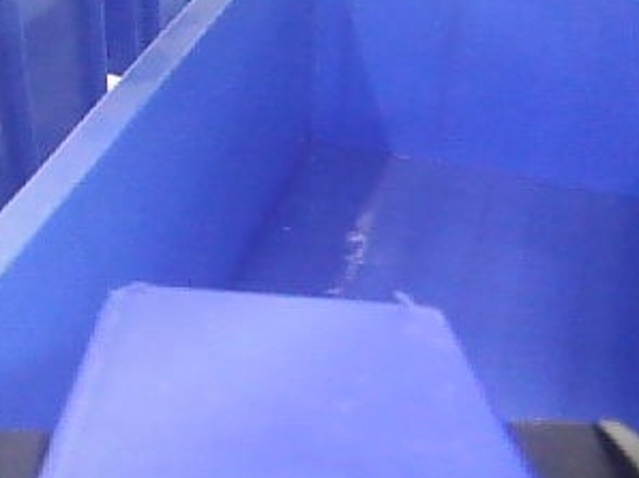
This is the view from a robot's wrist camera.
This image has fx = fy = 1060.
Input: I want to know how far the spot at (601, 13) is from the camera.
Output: About 61.8 centimeters.
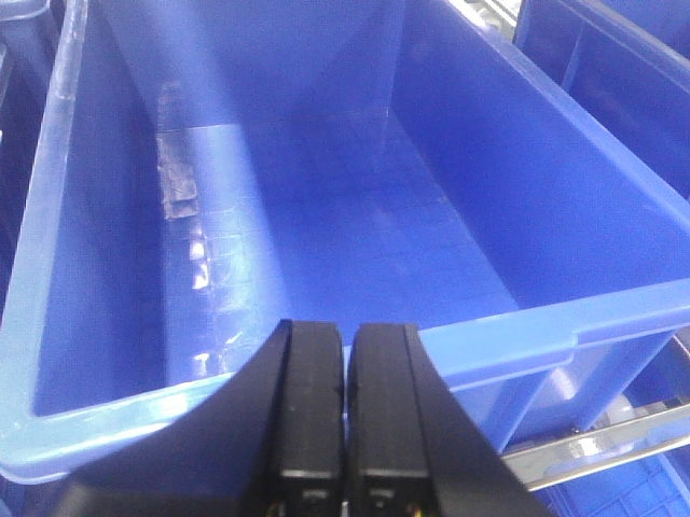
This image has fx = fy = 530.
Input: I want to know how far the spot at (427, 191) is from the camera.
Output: About 56.0 centimeters.
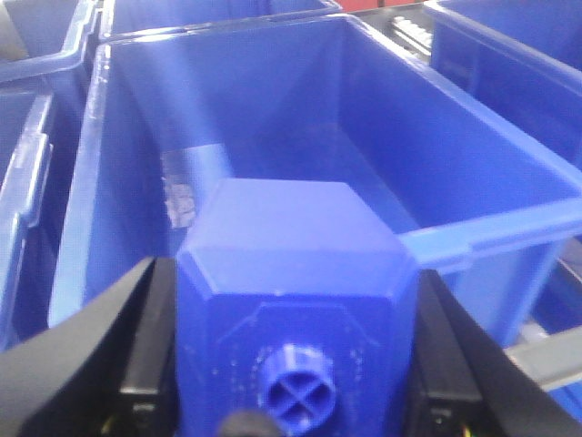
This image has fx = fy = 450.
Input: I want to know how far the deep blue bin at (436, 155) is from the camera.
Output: About 46.5 centimeters.
